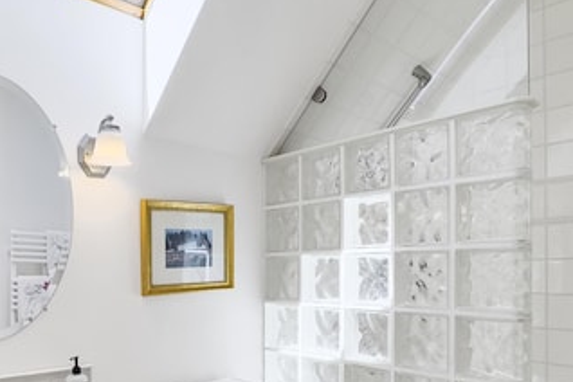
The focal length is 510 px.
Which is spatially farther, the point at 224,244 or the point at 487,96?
the point at 224,244

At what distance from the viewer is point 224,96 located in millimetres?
1953

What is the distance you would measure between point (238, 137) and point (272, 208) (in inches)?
14.0

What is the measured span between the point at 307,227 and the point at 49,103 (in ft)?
3.60

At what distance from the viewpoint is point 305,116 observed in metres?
2.25

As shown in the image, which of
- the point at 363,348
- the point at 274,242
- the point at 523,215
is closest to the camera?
the point at 523,215

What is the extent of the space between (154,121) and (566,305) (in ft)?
6.35

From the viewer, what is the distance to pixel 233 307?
2.11 meters

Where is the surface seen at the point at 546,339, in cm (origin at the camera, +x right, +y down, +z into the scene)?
(115, 67, 237)

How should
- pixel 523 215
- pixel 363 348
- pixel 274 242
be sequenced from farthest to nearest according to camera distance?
pixel 274 242 → pixel 363 348 → pixel 523 215

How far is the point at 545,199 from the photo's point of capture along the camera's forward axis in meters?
2.45

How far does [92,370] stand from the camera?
63.9 inches

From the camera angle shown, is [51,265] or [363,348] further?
[363,348]

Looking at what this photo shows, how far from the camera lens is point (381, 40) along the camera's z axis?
6.79 ft

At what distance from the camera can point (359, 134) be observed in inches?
78.8

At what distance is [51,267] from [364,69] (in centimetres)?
140

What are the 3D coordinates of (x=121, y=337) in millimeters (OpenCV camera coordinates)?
(-594, 526, 1714)

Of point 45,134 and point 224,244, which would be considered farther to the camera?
point 224,244

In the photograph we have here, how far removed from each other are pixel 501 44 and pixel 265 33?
0.78 m

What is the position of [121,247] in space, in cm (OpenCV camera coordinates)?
(-60, 21, 175)

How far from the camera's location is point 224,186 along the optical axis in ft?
7.04

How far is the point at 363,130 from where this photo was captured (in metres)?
2.00

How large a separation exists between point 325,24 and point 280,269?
3.34 ft
